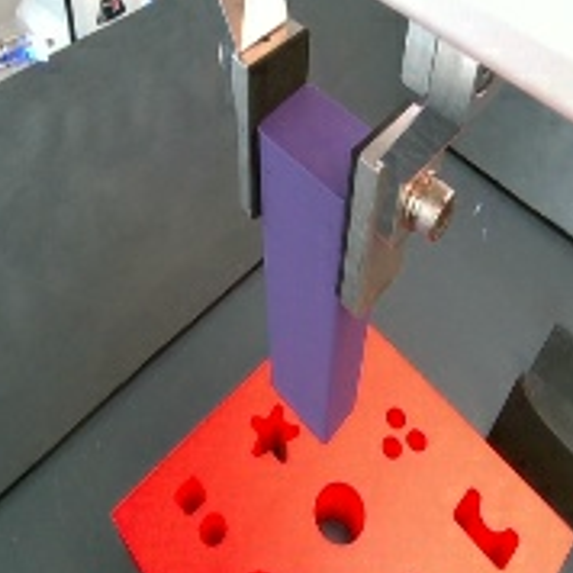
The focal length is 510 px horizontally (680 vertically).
Relative to the camera, pixel x=246, y=552 sits at a depth of 32.5 cm.
Relative to the camera, pixel x=490, y=181 sits at a depth of 60.6 cm.
Relative to the camera, pixel x=104, y=474 sits at a depth of 40.3 cm.
Relative to the camera, pixel x=14, y=310 sits at a depth of 39.5 cm.
Relative to the camera, pixel x=201, y=226 sits at a depth of 48.5 cm.
Relative to the camera, pixel x=11, y=233 sits at a depth of 39.6 cm.
Pixel x=275, y=11 has a depth from the camera of 14.5 cm.
Pixel x=11, y=233 lies at a distance from pixel x=104, y=474 of about 16.2 cm.
